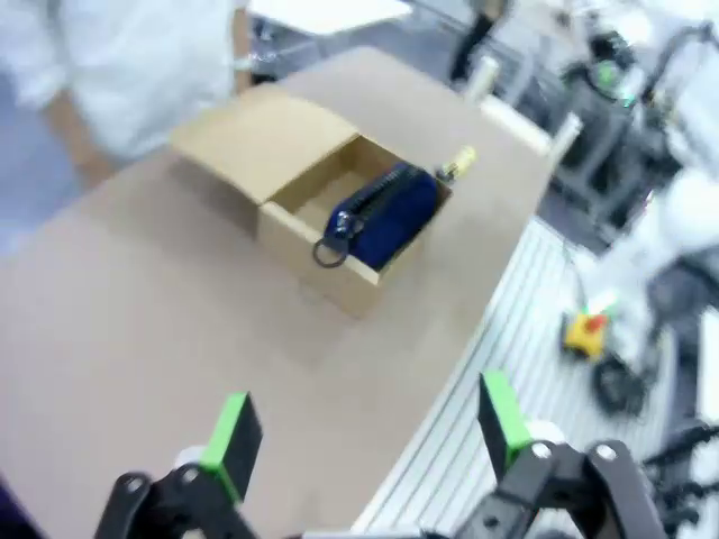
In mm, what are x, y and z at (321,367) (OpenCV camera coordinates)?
(-47, 115, 496)

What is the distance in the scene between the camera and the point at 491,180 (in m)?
0.81

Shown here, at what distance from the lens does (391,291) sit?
0.59 meters

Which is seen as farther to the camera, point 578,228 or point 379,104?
point 578,228

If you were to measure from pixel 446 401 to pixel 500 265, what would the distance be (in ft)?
0.83

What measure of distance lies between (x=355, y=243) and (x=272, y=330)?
6.02 inches

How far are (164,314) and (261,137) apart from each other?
29.3 centimetres

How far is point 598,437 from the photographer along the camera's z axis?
2.263 feet

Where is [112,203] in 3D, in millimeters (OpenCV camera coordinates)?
(-379, -110, 537)

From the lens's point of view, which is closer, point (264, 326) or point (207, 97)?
point (264, 326)

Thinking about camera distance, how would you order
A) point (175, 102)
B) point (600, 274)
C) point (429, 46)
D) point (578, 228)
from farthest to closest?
point (429, 46) → point (578, 228) → point (600, 274) → point (175, 102)

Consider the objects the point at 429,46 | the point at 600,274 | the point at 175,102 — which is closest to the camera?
the point at 175,102

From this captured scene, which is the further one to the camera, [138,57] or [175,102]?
[175,102]

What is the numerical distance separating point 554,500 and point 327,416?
0.40 m

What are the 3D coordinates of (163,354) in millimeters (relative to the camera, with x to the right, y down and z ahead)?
(-237, 95, 445)

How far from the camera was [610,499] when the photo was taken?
72mm

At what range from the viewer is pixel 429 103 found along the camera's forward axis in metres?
0.91

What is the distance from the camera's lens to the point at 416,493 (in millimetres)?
559

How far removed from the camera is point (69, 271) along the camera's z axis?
460mm

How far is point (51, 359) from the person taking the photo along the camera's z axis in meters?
0.39

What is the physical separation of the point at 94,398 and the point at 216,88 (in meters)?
0.60

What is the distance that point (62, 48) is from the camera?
413mm

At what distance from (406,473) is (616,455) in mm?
556
